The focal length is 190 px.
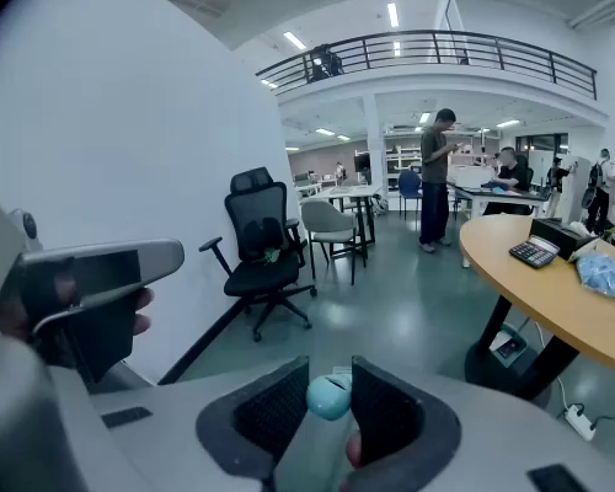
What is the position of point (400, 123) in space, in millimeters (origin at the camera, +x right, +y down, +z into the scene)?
(2162, -3093, 3838)

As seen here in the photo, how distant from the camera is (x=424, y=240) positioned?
185.0cm

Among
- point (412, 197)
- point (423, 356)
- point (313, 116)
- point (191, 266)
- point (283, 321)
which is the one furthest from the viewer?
point (313, 116)

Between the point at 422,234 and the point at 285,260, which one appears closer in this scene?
the point at 285,260

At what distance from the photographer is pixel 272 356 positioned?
1068 mm

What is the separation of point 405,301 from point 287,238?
3.411 feet

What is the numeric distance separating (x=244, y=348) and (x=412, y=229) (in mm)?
2548

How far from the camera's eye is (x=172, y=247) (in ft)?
0.40

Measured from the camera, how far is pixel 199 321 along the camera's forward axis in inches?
48.82

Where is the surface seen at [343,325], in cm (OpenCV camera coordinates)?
(23.9, 54.1, 117.5)

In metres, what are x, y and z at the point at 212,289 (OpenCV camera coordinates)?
(-0.737, 0.319, 1.352)

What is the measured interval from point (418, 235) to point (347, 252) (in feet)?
3.39

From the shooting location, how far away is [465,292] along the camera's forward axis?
1.13 metres

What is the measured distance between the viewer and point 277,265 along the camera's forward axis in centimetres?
126.3

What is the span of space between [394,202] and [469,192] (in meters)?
2.23

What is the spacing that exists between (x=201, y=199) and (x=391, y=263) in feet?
5.76

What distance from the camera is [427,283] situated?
1.35 m

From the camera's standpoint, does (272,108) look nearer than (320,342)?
No

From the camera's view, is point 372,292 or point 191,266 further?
point 372,292

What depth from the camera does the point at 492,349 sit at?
64.0 cm

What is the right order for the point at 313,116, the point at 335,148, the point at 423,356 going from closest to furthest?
the point at 423,356 < the point at 313,116 < the point at 335,148

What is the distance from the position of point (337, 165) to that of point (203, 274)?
13.949ft

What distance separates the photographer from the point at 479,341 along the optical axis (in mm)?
699
